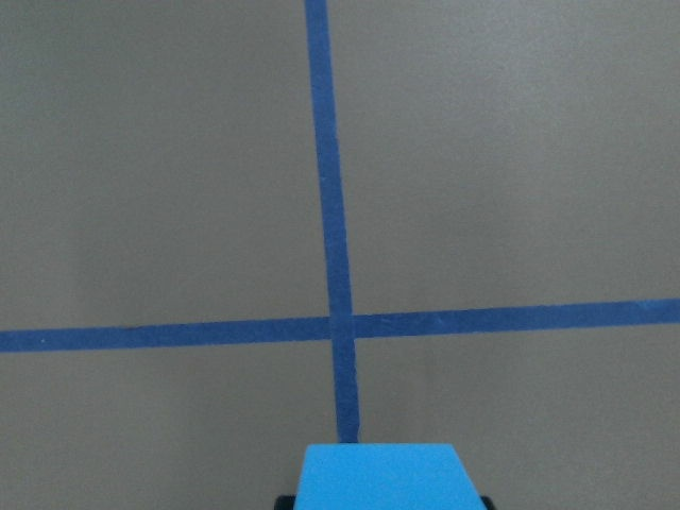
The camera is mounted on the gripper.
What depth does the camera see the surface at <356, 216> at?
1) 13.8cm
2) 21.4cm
2) 21.4cm
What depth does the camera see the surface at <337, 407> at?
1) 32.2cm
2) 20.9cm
2) 20.9cm
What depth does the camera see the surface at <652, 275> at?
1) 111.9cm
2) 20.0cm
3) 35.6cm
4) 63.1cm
2) 20.0cm
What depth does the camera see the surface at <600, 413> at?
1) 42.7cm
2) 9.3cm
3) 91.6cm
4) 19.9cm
4) 19.9cm
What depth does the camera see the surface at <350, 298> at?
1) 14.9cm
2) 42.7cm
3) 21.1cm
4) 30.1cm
3) 21.1cm
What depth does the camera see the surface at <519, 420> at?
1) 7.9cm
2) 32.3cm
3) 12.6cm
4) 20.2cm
4) 20.2cm
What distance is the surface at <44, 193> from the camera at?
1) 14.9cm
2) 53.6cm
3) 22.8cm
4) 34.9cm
3) 22.8cm
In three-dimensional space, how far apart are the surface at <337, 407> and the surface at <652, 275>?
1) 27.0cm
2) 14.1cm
2) 14.1cm
